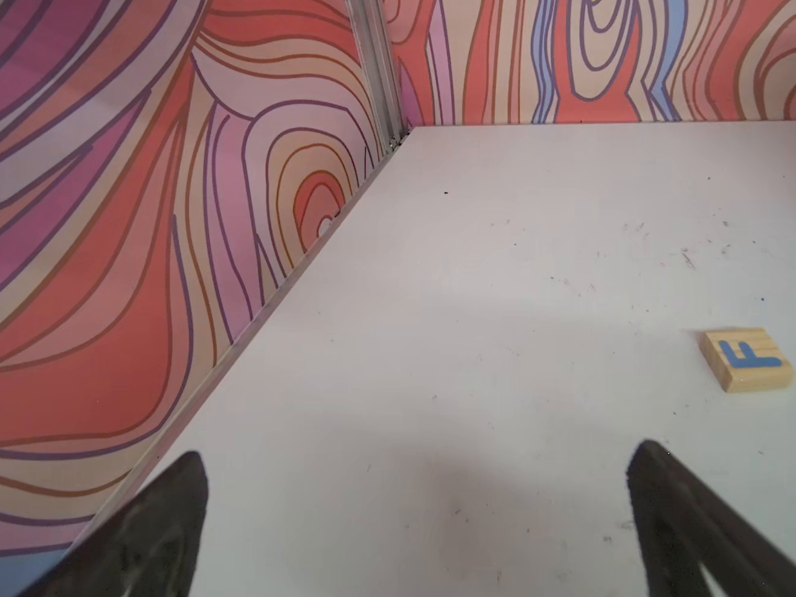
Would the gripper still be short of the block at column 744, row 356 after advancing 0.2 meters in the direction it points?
no
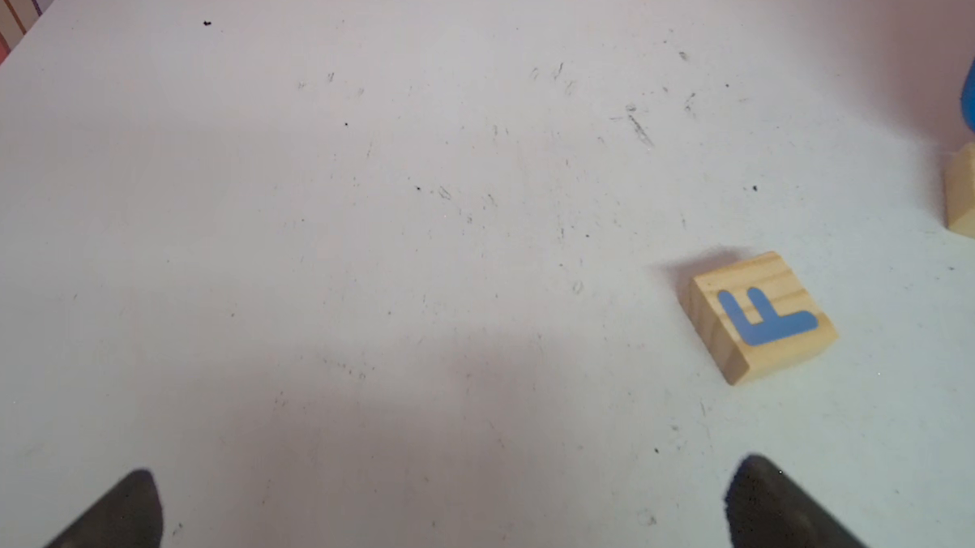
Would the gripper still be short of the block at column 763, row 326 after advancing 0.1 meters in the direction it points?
no
